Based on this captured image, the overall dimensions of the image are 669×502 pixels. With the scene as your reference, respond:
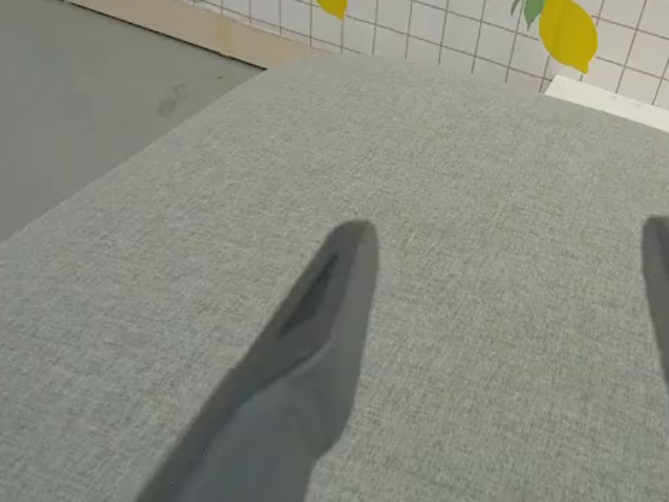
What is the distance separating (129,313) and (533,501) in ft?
0.486

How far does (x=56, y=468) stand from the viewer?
216 mm

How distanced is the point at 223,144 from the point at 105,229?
7.3 cm

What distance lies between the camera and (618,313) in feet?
0.850

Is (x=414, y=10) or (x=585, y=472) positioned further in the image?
(x=414, y=10)

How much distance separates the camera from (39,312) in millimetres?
261

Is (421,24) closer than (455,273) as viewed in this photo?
No

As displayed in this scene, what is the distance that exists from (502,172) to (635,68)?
622mm

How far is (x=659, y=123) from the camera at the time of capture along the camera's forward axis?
32.39 inches

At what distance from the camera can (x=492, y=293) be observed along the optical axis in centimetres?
26.9

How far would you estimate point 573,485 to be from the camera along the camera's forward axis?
20.7 cm

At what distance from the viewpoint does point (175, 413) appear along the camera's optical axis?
0.229m

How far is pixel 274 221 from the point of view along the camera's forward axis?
0.298 metres

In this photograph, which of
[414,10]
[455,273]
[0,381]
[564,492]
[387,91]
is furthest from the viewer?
[414,10]

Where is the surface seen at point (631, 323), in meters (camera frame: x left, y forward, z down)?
(-0.112, 0.254, 0.028)

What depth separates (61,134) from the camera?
39.91 inches

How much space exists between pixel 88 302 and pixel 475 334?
0.135 metres

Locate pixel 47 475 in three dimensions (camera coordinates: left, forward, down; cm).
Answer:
(7.7, 21.5, 6.1)

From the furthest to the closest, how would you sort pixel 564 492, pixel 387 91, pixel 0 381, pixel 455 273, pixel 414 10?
pixel 414 10 → pixel 387 91 → pixel 455 273 → pixel 0 381 → pixel 564 492

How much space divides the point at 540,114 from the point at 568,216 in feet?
0.346

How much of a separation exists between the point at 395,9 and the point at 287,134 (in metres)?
0.679

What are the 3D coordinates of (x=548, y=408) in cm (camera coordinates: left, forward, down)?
(-7.1, 22.8, 5.3)

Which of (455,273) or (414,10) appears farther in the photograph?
(414,10)
